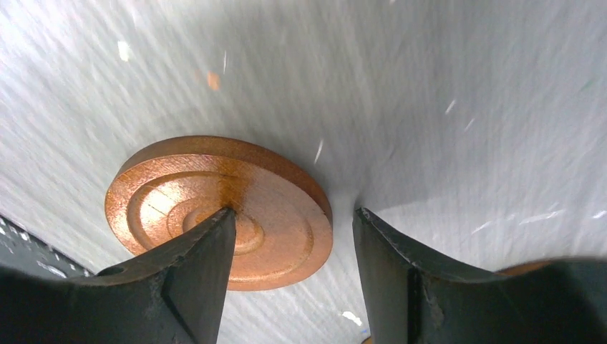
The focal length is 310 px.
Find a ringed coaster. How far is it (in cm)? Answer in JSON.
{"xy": [195, 175], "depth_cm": 12.8}
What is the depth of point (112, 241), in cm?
17.9
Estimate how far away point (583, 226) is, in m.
0.151
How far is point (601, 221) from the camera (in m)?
0.147
